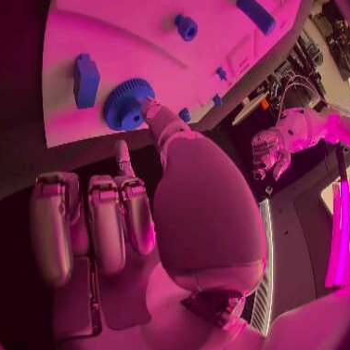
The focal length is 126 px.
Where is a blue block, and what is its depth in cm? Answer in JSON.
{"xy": [86, 80], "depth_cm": 5.9}
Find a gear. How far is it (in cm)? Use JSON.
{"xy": [129, 103], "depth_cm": 11.6}
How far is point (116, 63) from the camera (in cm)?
8.7
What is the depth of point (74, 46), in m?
0.056
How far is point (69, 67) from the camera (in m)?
0.065
